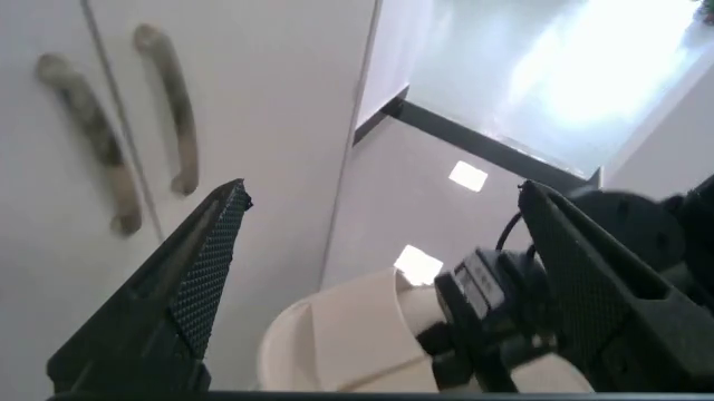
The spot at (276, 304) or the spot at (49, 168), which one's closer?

The spot at (49, 168) is closer.

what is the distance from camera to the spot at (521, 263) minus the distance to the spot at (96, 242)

Around 8 cm deeper.

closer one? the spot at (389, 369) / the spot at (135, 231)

That would be the spot at (135, 231).

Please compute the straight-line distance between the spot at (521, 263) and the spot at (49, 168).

I get 27 cm.

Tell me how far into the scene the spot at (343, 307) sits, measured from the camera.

30 cm or so.

